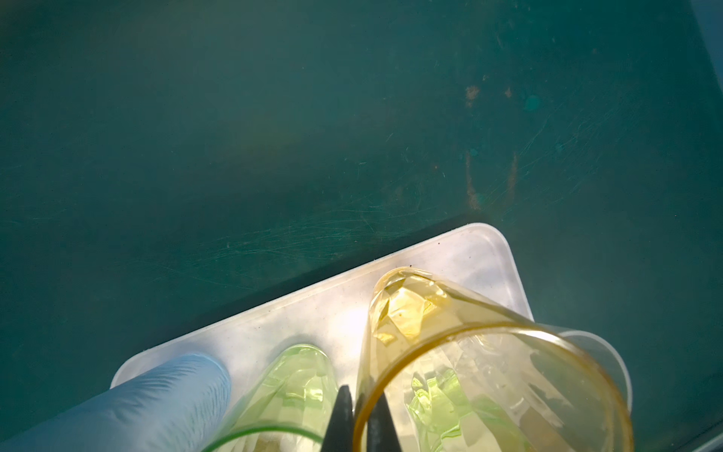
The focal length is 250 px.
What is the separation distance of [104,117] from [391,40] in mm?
281

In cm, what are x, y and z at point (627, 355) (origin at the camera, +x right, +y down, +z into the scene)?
(29.7, 10.9, 27.4)

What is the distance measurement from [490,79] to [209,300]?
353 millimetres

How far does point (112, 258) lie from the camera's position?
0.740 feet

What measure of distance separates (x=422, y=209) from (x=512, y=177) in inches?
4.15

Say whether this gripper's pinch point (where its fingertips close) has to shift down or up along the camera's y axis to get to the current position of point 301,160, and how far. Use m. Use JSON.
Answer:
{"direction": "up", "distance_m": 0.129}

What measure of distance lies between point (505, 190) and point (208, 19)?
0.336m

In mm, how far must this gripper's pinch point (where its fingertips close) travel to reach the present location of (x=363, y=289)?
151

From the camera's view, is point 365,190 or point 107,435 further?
point 365,190

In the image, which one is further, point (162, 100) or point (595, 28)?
point (595, 28)

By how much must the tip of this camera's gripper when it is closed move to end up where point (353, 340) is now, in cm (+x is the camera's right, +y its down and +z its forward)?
(-0.2, 3.3, 14.8)

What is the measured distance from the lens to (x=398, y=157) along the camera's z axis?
256 mm

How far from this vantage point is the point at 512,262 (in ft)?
0.830

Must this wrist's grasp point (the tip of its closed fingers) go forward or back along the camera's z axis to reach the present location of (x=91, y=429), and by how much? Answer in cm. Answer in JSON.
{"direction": "forward", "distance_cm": 2.1}

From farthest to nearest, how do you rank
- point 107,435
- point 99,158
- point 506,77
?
point 506,77
point 99,158
point 107,435

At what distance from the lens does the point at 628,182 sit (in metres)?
0.282

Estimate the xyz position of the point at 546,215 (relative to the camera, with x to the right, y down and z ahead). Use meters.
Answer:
(0.204, -0.031, 0.270)

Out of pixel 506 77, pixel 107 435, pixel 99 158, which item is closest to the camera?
pixel 107 435

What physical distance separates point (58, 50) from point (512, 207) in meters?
0.453

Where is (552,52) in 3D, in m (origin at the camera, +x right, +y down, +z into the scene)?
(0.215, -0.200, 0.278)

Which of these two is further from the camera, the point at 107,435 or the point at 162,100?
the point at 162,100

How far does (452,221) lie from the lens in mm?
259

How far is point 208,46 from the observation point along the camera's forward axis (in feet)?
0.791

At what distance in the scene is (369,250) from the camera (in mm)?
250

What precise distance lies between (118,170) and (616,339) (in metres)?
0.526

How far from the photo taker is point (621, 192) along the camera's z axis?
0.281m

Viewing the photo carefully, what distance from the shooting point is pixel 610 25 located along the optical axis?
0.286 m
